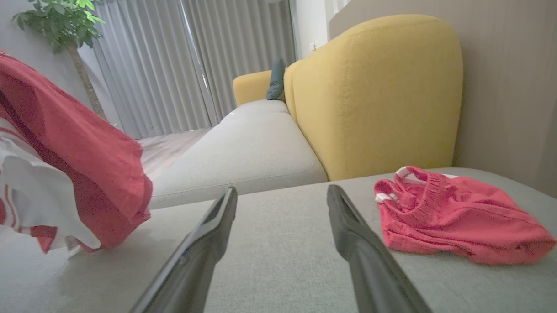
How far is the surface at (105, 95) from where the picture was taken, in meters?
3.52
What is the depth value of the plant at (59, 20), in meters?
2.59
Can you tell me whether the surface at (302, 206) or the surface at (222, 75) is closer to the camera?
surface at (302, 206)
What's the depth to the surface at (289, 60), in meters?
3.66
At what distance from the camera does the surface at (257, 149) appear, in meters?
0.78
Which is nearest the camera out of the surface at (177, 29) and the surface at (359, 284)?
surface at (359, 284)
